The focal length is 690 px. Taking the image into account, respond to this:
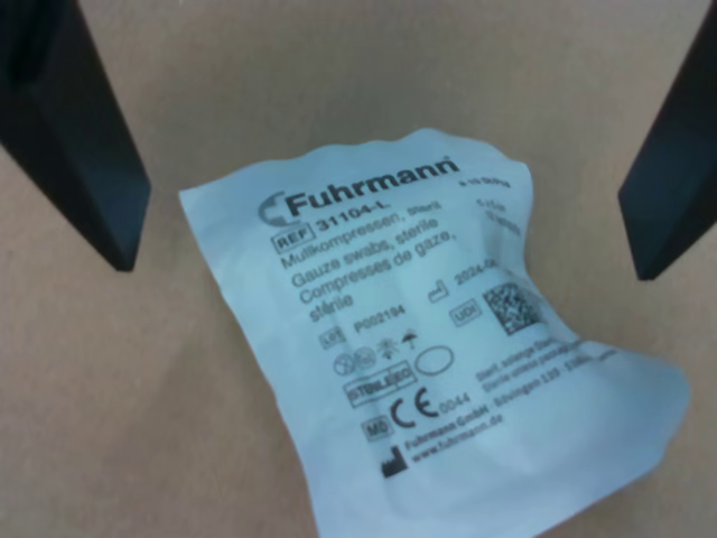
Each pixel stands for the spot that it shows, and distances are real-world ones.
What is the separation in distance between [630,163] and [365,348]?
0.099m

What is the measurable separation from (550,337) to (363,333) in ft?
0.106

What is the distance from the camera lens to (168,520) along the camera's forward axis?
5.27 inches

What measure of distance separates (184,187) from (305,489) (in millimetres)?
74

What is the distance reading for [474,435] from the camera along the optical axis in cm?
11.2

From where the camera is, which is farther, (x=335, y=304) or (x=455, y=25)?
(x=455, y=25)

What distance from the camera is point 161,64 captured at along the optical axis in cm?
17.7

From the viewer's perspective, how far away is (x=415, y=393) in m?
0.115

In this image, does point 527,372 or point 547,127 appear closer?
point 527,372

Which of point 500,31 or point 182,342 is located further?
point 500,31

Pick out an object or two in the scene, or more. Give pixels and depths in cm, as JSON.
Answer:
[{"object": "crinkled white packet", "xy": [437, 359], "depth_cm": 11.8}]

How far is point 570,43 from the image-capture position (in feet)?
0.633

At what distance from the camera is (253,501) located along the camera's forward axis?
0.136m

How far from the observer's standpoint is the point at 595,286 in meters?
0.163

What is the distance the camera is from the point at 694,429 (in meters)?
0.151

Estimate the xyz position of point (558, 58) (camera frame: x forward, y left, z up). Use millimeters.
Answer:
(190, -54, 57)

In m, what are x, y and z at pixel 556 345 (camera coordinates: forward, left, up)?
(0.119, -0.033, -0.013)
